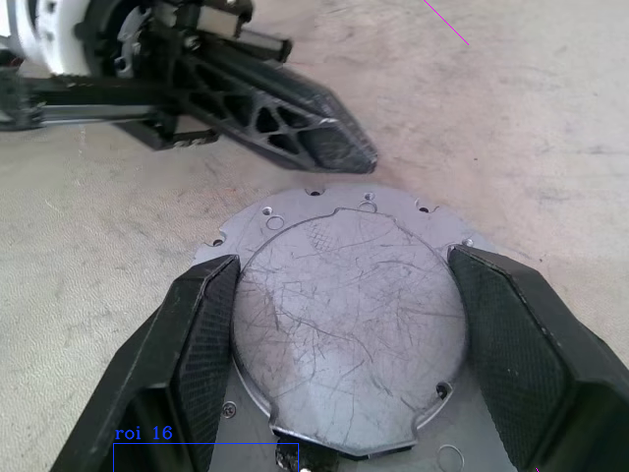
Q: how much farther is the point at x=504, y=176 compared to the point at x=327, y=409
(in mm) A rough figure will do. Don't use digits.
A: seventy-nine millimetres
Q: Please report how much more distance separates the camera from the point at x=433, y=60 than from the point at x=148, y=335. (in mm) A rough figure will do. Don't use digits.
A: one hundred forty-three millimetres
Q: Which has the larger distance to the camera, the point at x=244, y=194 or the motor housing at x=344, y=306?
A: the point at x=244, y=194
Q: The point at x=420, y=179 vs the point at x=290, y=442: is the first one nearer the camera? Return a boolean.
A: false
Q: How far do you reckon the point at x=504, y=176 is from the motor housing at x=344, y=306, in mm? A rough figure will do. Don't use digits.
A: one hundred five millimetres
